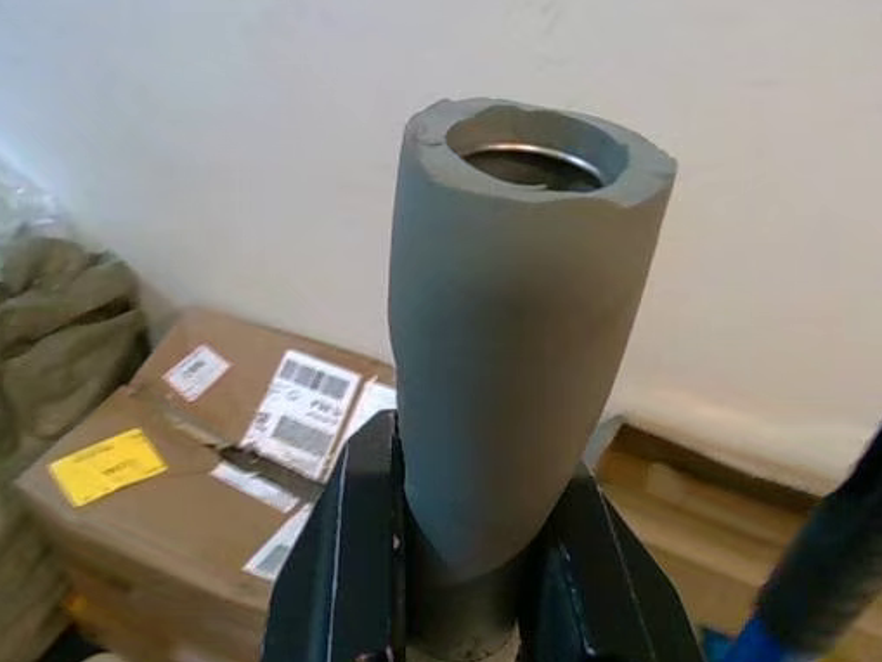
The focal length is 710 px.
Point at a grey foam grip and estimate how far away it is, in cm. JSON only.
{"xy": [517, 276], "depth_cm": 5.6}
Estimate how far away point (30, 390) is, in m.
0.737
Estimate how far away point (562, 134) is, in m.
0.073
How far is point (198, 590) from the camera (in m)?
0.633
